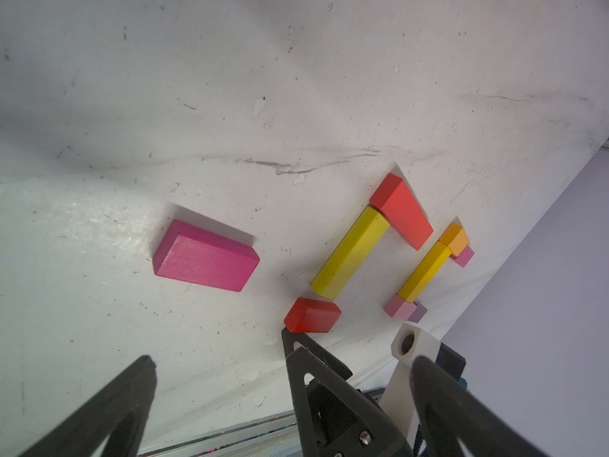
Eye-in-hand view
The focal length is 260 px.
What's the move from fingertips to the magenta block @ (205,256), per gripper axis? Left by 4.8 centimeters, up by 0.3 centimeters, forward by 6.6 centimeters
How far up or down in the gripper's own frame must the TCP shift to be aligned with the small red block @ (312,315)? Down by 9.9 centimeters
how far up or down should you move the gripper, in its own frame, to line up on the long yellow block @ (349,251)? Down by 3.6 centimeters
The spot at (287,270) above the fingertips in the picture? Yes
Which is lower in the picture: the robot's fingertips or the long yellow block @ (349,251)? The robot's fingertips
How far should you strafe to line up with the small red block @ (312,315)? Right by 2.6 centimeters
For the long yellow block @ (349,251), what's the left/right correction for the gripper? Right by 5.7 centimeters
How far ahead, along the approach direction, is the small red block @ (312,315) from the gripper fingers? 12.4 centimeters
